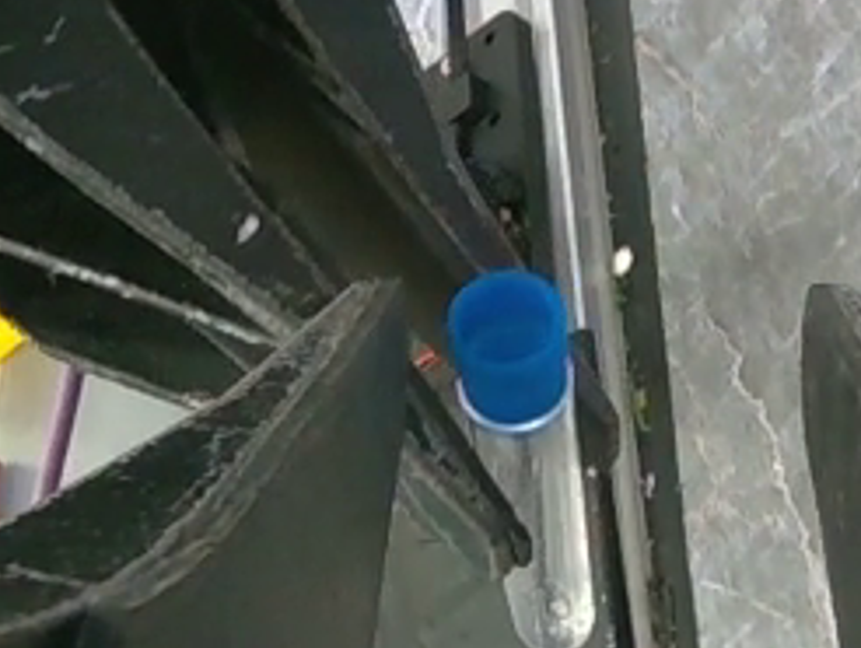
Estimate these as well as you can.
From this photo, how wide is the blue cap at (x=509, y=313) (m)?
I'd estimate 0.012 m.
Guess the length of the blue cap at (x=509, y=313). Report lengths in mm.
Around 17 mm long.
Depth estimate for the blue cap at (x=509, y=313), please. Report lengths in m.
It's about 0.147 m away.
